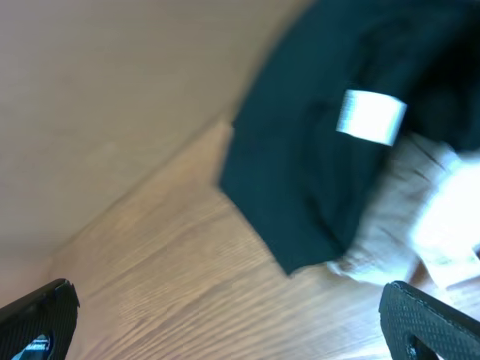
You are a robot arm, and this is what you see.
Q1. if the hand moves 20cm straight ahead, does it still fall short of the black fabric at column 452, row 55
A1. no

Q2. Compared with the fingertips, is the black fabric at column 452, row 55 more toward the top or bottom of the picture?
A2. top

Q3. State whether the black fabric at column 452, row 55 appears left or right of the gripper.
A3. right

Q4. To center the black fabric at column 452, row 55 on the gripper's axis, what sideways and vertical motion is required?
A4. 14.0cm to the right and 5.8cm up

